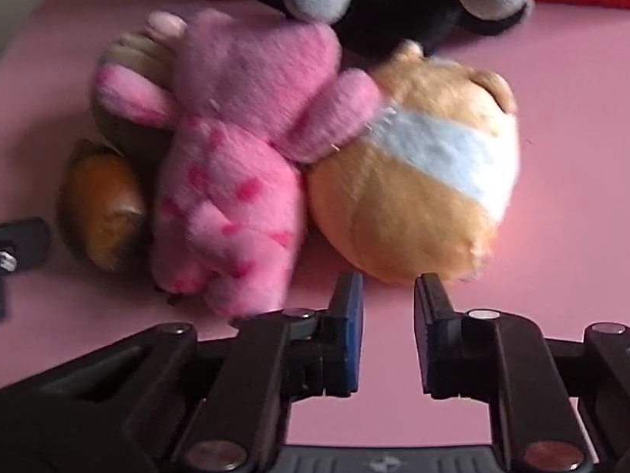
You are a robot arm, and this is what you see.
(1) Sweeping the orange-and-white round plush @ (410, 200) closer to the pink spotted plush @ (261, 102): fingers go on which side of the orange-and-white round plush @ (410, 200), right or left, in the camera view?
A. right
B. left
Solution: A.
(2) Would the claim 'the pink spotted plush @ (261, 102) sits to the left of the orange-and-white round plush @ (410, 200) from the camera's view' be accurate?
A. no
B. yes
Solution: B.
